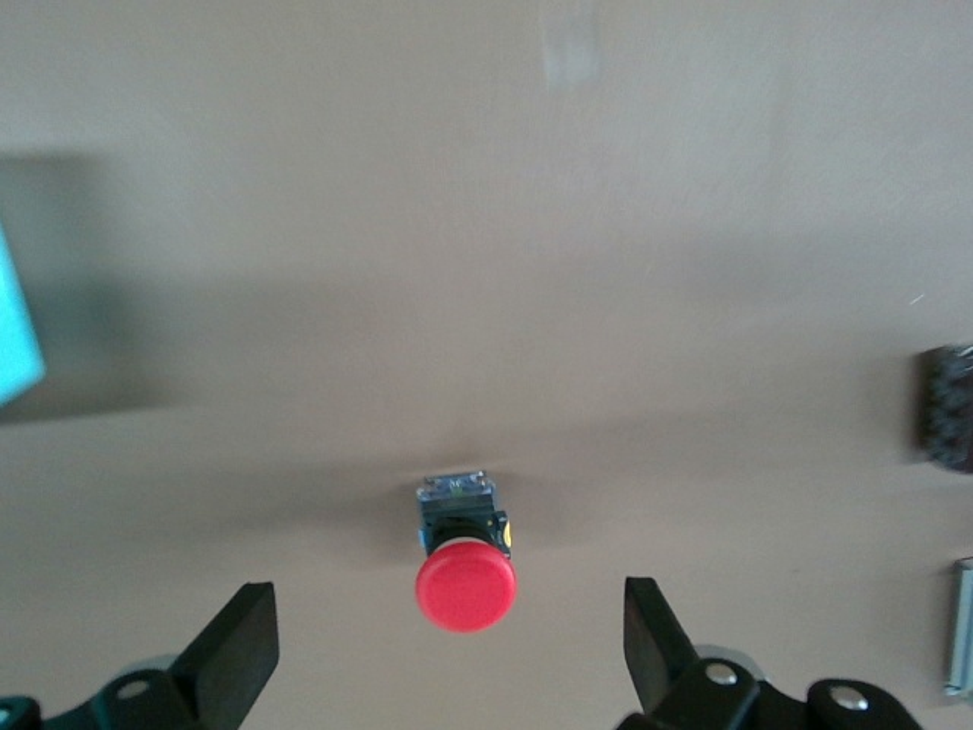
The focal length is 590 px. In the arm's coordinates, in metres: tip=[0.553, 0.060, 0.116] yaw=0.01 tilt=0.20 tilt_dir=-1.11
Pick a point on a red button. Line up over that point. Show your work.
Red button: pixel (467, 578)
Going straight down, the gripper lands at: (445, 432)
Error right in the picture ≈ 0.006 m
Error up in the picture ≈ -0.031 m
Picture right, in the arm's axes = (cos(yaw), sin(yaw)) = (cos(0.01), sin(0.01)) = (1.000, 0.010)
Picture up, in the arm's axes = (-sin(yaw), cos(yaw)) = (-0.010, 1.000)
Move = error right × picture right + error up × picture up = 0.006 × (1.000, 0.010) + (-0.031) × (-0.010, 1.000) = (0.006, -0.031) m
Goal = tip + move = (0.553, 0.060) + (0.006, -0.031) = (0.559, 0.029) m
Length of the move = √(0.006² + (-0.031)²) = 0.032 m
Lined up to begin with (within 0.02 m)? 0.032 ≥ 0.02, so no
